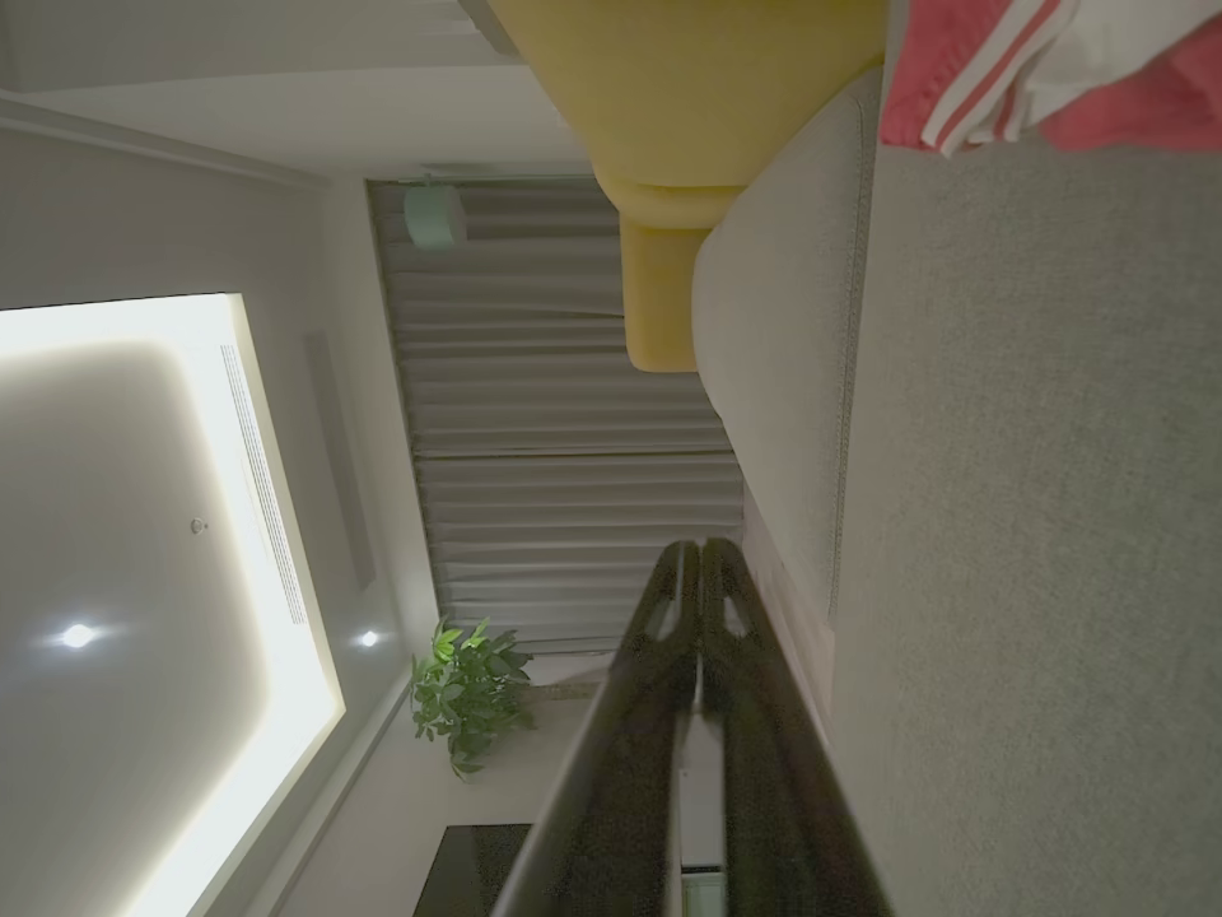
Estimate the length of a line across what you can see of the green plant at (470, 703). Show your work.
Actual span ≈ 70.2 cm
Edges: (467, 637), (475, 770)
Span in the image = √((475 - 467)² + (770 - 637)²) = 133 px
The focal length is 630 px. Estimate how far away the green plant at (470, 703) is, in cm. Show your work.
Depth = focal length · actual span / span in the image = 630 · 70.2 / 133 = 332.5 cm
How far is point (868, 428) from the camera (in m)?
0.366
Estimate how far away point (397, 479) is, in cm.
369.2
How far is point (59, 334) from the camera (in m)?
1.961
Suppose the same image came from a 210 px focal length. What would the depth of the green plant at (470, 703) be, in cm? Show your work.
Depth = focal length · actual span / span in the image = 210 · 70.2 / 133 = 110.8 cm
